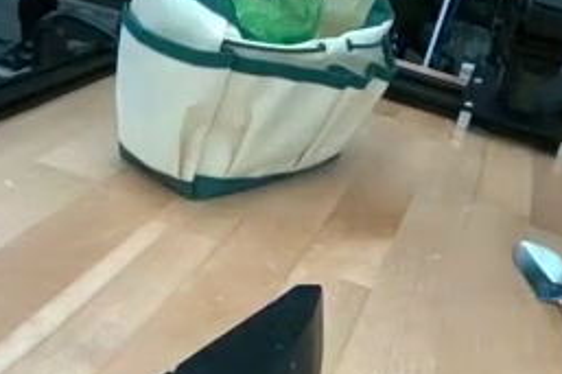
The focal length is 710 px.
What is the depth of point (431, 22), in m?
1.342
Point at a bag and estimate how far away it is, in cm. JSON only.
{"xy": [243, 110], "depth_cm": 44.7}
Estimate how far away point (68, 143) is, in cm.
49.3
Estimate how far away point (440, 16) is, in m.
1.286
